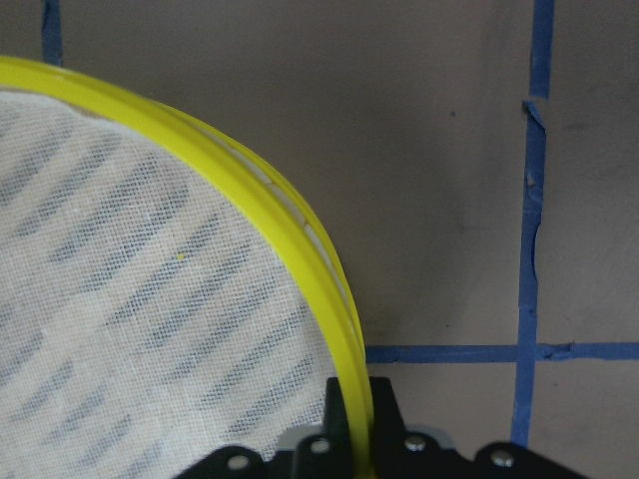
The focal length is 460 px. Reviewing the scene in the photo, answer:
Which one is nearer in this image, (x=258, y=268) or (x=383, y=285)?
(x=258, y=268)

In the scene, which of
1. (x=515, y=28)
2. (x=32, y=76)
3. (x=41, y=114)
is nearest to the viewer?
(x=32, y=76)

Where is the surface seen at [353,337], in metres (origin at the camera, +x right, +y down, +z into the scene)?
(0.009, 0.027, 0.126)

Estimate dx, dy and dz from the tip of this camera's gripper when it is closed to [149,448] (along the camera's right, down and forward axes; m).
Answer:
(-0.073, 0.016, 0.004)

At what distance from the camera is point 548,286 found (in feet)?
0.811

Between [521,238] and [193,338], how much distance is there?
0.574 ft

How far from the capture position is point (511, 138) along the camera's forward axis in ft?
0.774

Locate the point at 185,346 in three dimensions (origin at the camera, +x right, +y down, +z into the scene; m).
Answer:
(-0.046, 0.036, 0.158)

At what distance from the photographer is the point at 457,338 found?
252 mm

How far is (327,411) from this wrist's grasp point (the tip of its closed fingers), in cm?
3.0

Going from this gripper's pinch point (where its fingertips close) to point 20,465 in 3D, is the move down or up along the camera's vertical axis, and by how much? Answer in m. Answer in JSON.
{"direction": "down", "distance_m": 0.023}

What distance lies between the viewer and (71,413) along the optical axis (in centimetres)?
16.3

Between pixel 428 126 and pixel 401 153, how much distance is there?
0.019 metres

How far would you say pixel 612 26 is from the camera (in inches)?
8.97

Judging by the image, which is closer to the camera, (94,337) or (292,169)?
(94,337)

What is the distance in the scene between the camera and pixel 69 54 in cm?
23.1

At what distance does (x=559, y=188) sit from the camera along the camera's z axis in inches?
9.44

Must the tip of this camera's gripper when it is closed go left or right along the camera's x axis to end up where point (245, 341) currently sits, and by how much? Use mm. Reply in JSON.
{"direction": "left", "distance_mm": 38}

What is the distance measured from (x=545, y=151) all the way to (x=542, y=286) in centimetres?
7.1

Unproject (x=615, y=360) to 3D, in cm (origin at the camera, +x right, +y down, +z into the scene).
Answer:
(16.1, 6.6, 25.3)

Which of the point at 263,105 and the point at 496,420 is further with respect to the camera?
the point at 496,420

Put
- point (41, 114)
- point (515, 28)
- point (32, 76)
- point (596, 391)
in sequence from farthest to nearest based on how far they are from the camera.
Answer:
point (596, 391)
point (515, 28)
point (41, 114)
point (32, 76)

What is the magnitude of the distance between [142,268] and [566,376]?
228mm

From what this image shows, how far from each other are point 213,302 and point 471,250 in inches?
5.78

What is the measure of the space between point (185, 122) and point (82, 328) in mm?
87

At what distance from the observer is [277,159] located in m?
0.238

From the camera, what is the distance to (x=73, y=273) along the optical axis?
0.155 metres
